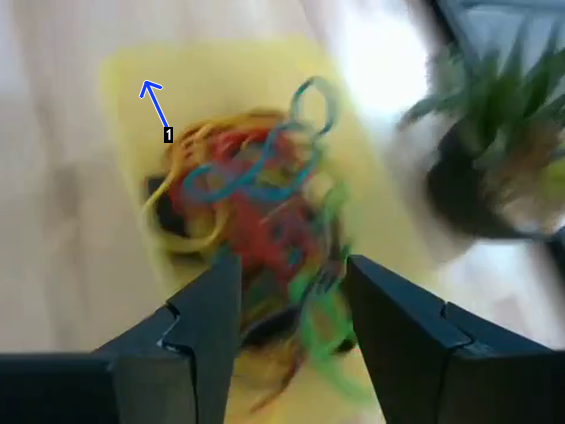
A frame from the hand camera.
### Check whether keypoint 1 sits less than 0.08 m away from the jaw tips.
no

